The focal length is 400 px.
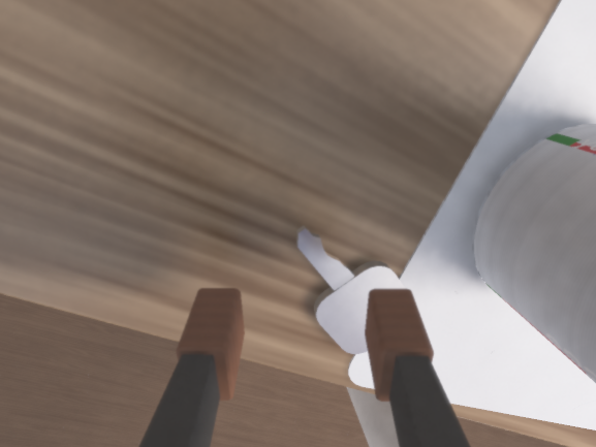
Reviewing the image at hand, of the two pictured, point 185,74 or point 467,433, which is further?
point 467,433

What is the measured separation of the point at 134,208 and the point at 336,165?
1.89 inches

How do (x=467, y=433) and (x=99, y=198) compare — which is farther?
(x=467, y=433)

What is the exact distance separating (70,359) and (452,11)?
95.5 centimetres

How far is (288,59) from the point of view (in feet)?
0.279

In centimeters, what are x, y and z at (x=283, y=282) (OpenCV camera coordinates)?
(-0.4, 1.6, 10.8)

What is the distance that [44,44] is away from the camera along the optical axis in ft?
0.248

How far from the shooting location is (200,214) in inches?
3.76

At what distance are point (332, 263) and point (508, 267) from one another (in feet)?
0.138

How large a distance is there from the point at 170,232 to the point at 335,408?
107.0 cm

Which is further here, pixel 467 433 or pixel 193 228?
pixel 467 433

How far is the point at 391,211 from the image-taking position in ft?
0.346

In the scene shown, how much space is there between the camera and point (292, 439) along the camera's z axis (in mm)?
1063

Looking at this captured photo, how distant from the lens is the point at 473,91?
3.77 inches

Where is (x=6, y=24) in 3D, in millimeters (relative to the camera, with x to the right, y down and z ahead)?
(-53, -36, 73)

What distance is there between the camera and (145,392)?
0.903 metres

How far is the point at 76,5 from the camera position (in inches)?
2.91
